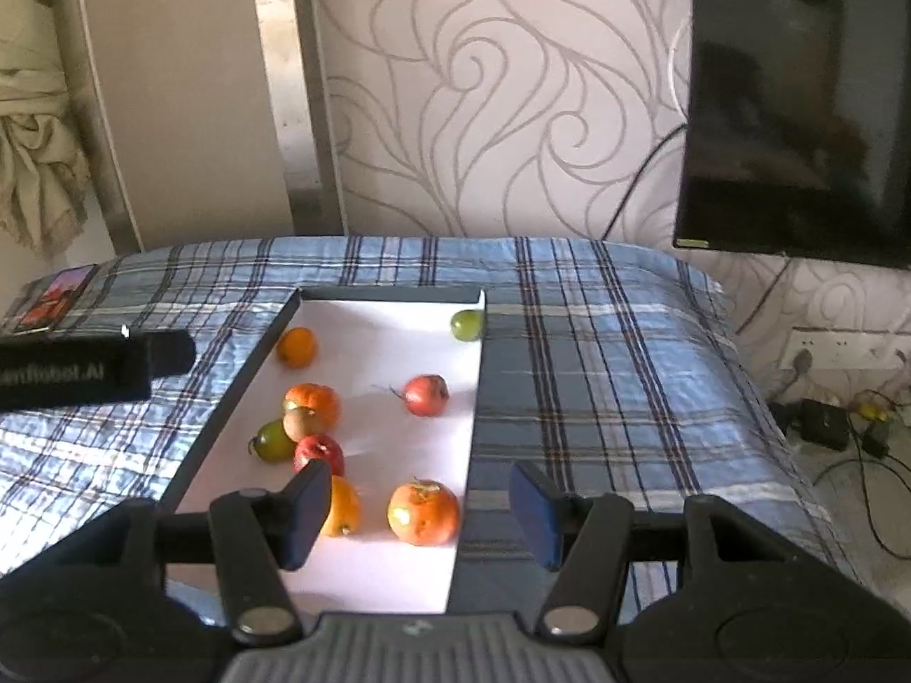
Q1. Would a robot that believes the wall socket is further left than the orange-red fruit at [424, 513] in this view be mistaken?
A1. yes

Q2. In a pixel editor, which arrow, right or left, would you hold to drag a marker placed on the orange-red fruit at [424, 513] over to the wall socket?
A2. right

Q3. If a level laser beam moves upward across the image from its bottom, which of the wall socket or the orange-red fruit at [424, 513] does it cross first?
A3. the orange-red fruit

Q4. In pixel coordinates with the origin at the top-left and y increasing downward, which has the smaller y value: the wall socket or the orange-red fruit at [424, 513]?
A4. the wall socket

